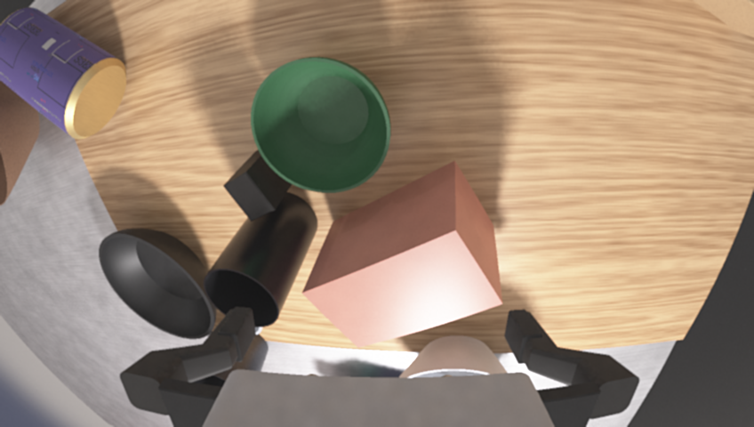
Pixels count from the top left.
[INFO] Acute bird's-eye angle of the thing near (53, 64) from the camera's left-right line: 32 deg
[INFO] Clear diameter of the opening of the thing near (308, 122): 77 mm
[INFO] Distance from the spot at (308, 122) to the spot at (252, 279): 120 mm
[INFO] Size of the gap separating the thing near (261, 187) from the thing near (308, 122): 8 mm
